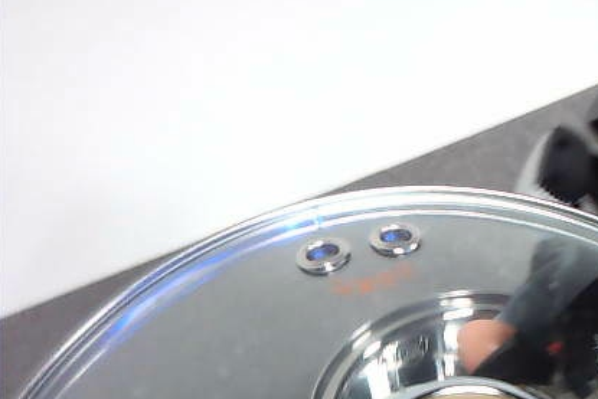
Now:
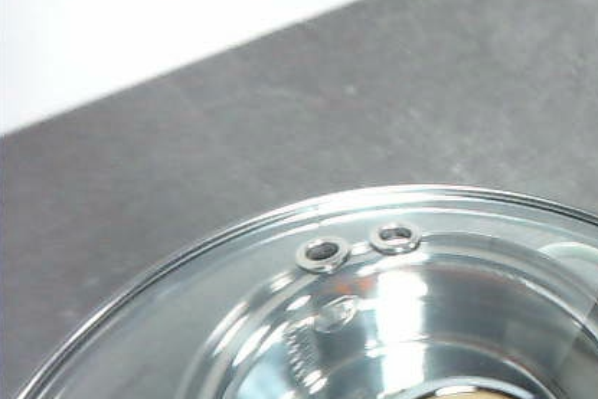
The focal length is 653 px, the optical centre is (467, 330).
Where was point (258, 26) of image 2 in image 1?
[353, 176]
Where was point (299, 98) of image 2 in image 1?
hidden
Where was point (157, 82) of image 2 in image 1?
hidden
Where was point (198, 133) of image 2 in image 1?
hidden
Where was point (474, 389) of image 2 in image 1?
moved
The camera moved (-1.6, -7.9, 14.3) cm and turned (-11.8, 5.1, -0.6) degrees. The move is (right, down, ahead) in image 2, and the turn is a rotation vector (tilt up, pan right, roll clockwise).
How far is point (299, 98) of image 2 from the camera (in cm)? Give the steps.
Same point in image 1: hidden, so can't triangulate
Estimated depth: about 64.7 cm
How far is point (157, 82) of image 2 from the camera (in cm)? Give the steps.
Same point in image 1: hidden, so can't triangulate
Estimated depth: about 65.2 cm
